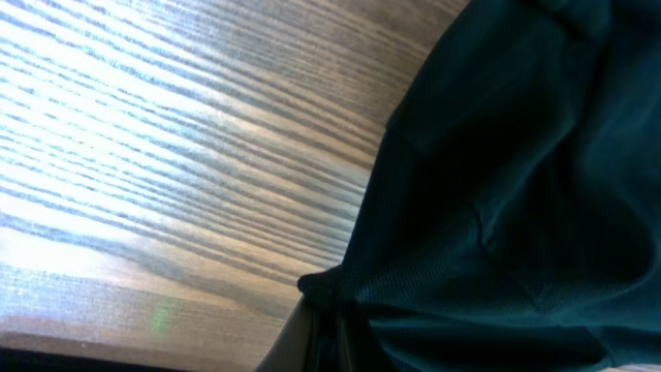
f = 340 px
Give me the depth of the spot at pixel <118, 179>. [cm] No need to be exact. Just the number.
16

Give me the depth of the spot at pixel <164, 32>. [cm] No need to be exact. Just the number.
13

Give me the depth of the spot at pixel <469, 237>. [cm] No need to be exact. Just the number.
16

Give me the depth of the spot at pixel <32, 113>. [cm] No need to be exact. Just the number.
14

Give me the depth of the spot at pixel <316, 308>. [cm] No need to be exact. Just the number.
8

